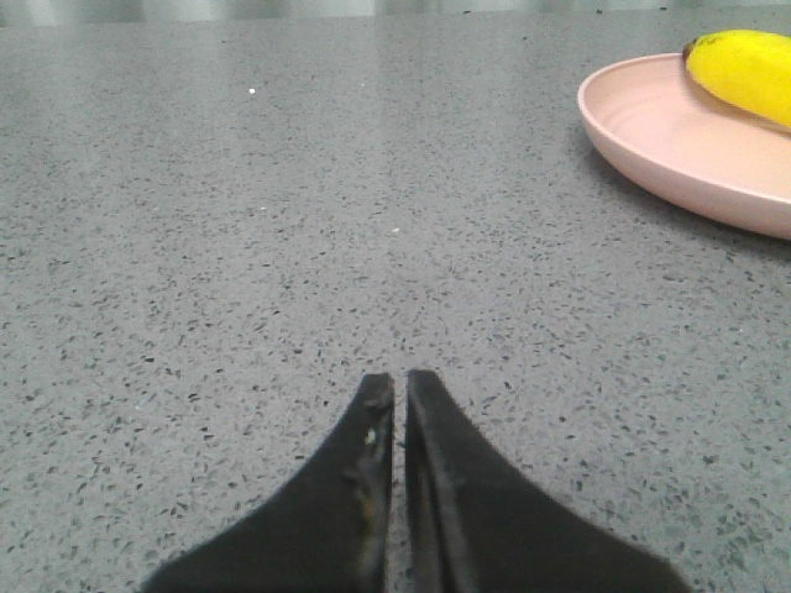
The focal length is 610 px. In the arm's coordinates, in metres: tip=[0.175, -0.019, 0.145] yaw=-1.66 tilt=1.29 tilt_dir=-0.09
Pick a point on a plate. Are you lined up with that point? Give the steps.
Plate: pixel (710, 157)
Going straight down, the gripper lands at: (387, 554)
Offset right in the picture ≈ 0.157 m
Offset up in the picture ≈ 0.203 m
Picture right, in the arm's axes = (cos(yaw), sin(yaw)) = (cos(-1.66), sin(-1.66)) = (-0.089, -0.996)
Picture up, in the arm's axes = (-sin(yaw), cos(yaw)) = (0.996, -0.089)
Move = offset right × picture right + offset up × picture up = 0.157 × (-0.089, -0.996) + 0.203 × (0.996, -0.089) = (0.188, -0.174) m
Target = tip + move = (0.175, -0.019) + (0.188, -0.174) = (0.363, -0.193) m
Length of the move = √(0.188² + (-0.174)²) = 0.256 m
Lined up (within 0.02 m)? 0.256 ≥ 0.02, so no
